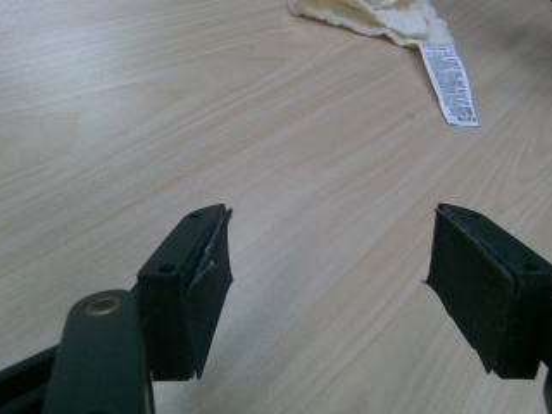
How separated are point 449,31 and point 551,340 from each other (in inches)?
13.64

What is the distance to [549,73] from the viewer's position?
0.33 meters

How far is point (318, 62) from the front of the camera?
262mm

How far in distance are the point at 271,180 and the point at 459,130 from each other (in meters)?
0.15

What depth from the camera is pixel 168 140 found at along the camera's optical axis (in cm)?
19.3

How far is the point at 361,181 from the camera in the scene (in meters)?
0.20

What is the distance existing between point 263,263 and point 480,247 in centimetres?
10.3

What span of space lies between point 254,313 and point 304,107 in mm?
133

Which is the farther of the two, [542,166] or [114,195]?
[542,166]

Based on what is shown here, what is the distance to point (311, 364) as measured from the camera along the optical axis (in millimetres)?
144

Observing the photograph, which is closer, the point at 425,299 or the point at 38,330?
the point at 38,330

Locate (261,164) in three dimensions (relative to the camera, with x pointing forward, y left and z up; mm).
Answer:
(197, 7, 22)

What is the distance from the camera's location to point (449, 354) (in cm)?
15.8

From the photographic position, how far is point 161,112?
203 mm

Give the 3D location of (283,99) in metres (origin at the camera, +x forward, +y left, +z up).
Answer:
(0.231, -0.005, 0.067)

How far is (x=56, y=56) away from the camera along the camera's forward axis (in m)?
0.21

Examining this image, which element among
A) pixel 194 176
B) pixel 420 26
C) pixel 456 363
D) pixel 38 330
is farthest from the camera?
pixel 420 26
